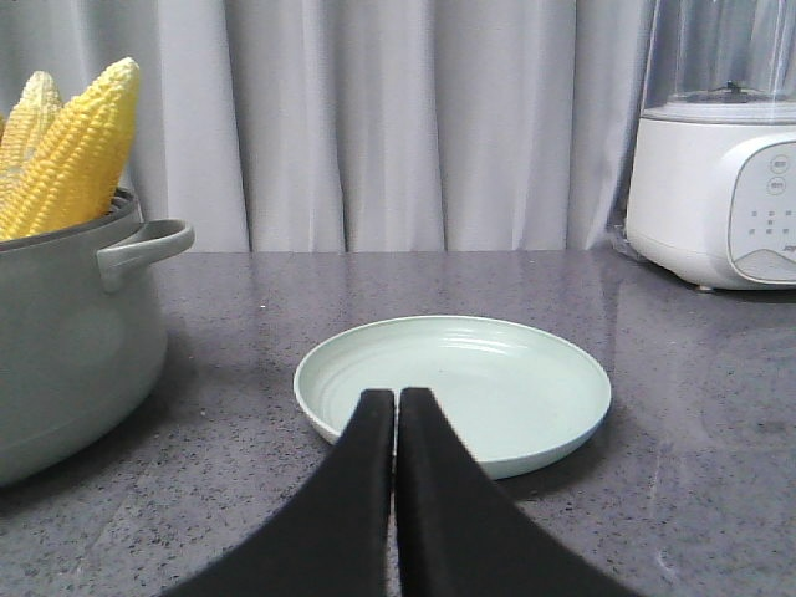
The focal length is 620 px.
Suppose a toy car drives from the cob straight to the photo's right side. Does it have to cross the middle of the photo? Yes
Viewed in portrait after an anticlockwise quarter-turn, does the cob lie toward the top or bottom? Bottom
